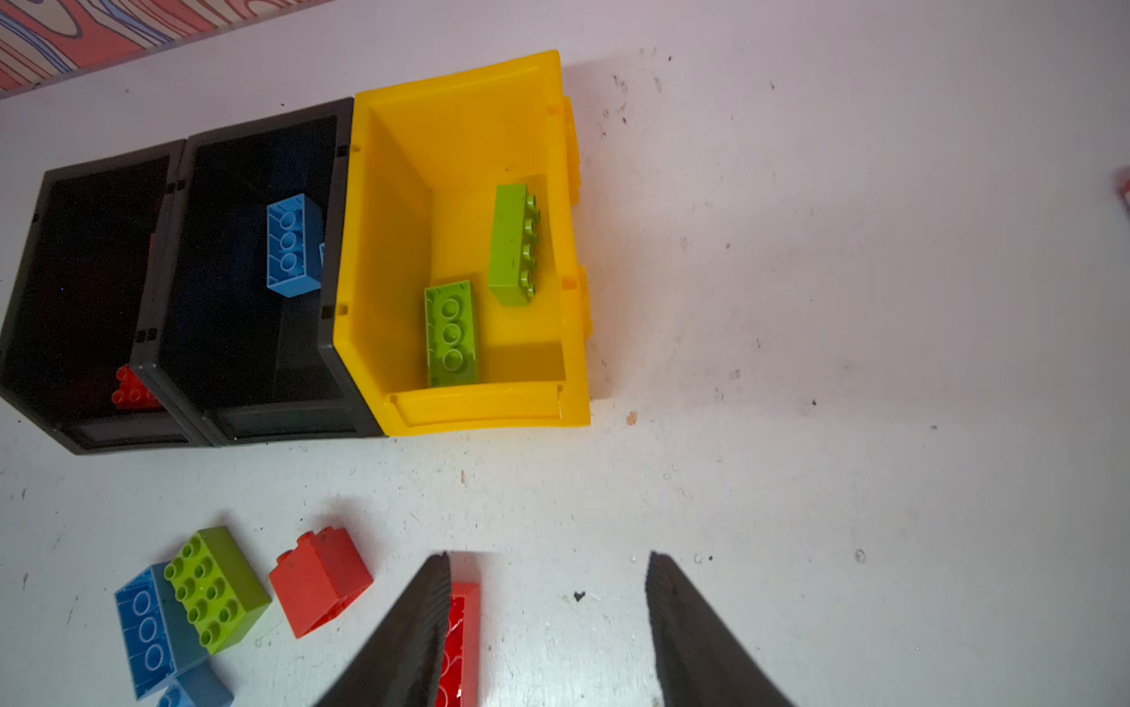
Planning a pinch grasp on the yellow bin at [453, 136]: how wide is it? 11.9 centimetres
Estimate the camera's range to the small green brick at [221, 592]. 24.4 centimetres
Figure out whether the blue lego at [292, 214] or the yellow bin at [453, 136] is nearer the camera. the yellow bin
